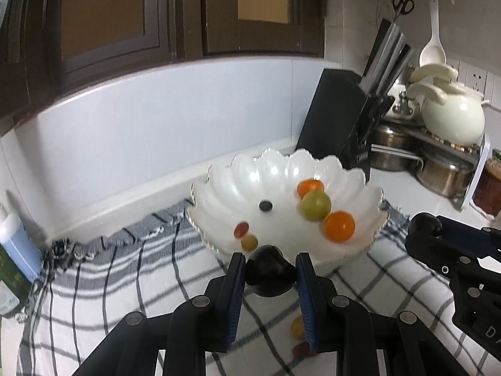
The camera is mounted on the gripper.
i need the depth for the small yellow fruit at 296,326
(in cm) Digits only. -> 21
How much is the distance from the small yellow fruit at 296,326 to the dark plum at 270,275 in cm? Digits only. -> 13
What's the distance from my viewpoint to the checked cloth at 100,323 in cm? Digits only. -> 20
